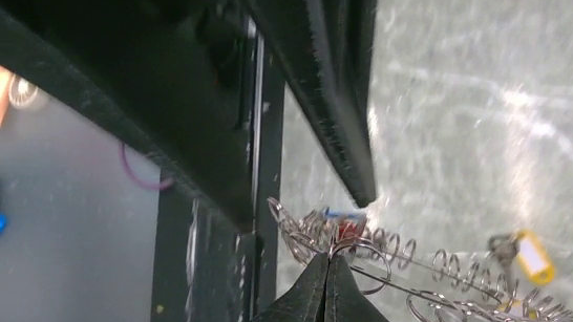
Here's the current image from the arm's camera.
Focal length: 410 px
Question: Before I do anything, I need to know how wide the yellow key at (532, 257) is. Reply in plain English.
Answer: The width across the yellow key at (532, 257) works out to 24 millimeters.

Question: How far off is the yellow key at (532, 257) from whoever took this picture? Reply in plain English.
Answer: The distance from the camera to the yellow key at (532, 257) is 356 millimeters.

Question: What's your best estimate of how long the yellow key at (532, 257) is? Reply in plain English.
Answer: The estimated length of the yellow key at (532, 257) is 49 millimeters.

